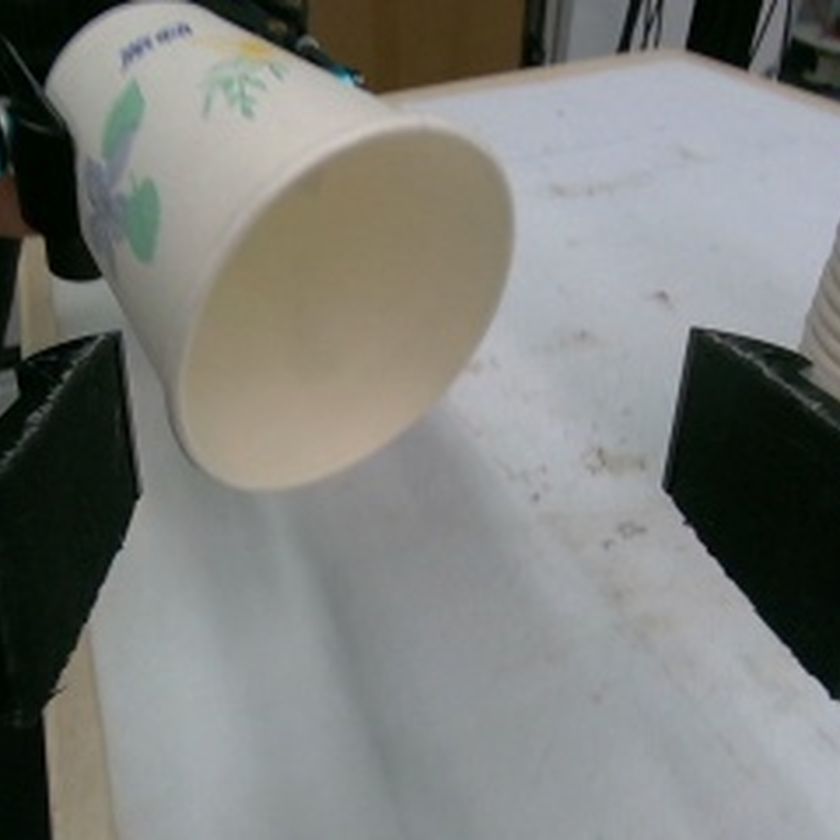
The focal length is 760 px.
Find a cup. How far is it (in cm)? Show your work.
Location: (299, 211)
Edges: (117, 289), (458, 133)
Span in pixels = sqrt((458 - 117)**2 + (289 - 133)**2) = 375 px
Real span ~ 6.1 cm
Depth = focal length * real span / span in pixels = 760 * 6.1 / 375 = 12.4 cm
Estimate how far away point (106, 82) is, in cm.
13.7
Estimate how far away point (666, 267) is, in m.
0.358
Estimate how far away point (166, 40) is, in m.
0.137
